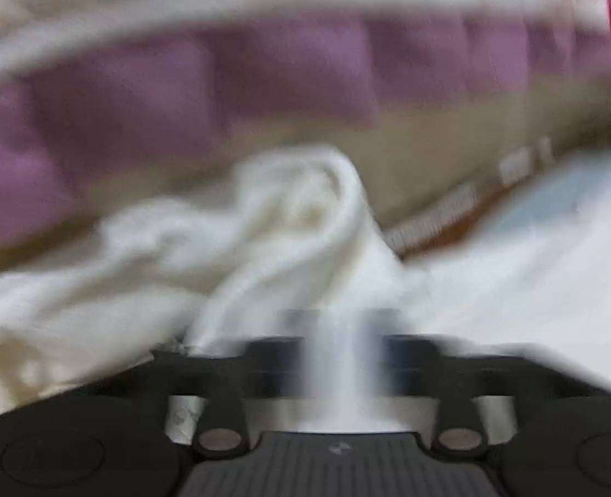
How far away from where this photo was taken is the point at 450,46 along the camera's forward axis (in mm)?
159

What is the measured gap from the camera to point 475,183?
0.815 ft

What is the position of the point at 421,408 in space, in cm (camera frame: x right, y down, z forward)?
(2.1, 3.0, 7.1)

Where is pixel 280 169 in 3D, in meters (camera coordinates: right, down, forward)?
(-0.010, -0.030, 0.157)

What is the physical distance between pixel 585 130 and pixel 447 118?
0.222 metres

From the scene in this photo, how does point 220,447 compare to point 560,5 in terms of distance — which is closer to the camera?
point 220,447

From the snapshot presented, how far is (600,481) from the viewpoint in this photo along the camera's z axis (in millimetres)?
41

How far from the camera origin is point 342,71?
0.142m

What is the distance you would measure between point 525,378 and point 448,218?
0.562ft

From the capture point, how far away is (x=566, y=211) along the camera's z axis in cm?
23.8

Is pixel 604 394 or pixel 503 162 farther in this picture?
pixel 503 162

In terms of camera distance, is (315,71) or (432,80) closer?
(315,71)

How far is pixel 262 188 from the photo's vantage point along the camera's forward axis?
0.157 meters

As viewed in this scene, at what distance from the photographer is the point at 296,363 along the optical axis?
10.1 centimetres

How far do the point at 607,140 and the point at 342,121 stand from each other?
316 millimetres

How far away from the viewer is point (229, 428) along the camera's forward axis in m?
0.067

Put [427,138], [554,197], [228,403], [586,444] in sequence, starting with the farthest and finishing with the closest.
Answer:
[554,197]
[427,138]
[228,403]
[586,444]

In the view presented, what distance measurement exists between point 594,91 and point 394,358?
0.317 meters

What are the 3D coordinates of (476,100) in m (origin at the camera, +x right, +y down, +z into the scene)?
(0.089, -0.078, 0.192)

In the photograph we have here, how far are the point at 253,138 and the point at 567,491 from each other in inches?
5.46

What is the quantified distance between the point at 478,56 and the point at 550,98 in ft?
0.341

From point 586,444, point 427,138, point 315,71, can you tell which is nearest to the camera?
point 586,444

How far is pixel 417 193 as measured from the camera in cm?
21.9
